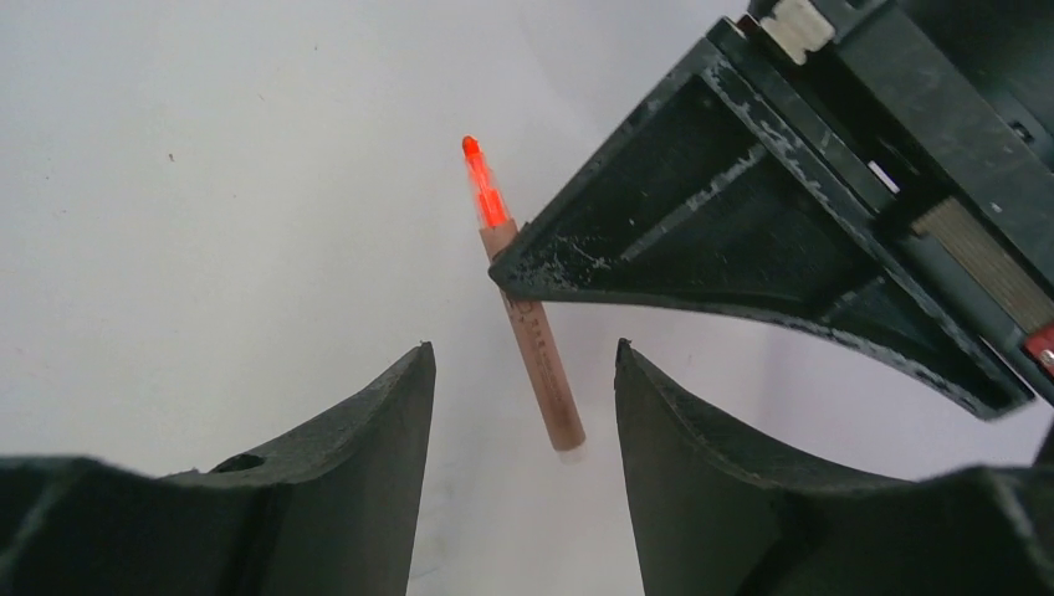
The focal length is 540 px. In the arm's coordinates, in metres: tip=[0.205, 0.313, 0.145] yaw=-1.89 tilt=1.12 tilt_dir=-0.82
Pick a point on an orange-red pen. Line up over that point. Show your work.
Orange-red pen: pixel (528, 319)
Spot straight below the gripper: (314, 337)
Offset right in the image ~ 0.007 m
Offset up in the image ~ 0.011 m
Image right, in the arm's axes = (cos(yaw), sin(yaw)) = (cos(-1.89), sin(-1.89)) = (-0.314, -0.949)
Image up, in the arm's axes = (-sin(yaw), cos(yaw)) = (0.949, -0.314)
Move = offset right * image right + offset up * image up = 0.007 * (-0.314, -0.949) + 0.011 * (0.949, -0.314) = (0.008, -0.010) m
Target = tip + move = (0.205, 0.313) + (0.008, -0.010) = (0.213, 0.303) m
Distance to move = sqrt(0.008**2 + (-0.010)**2) = 0.013 m
Already lined up (within 0.02 m)? 0.013 < 0.02, so yes
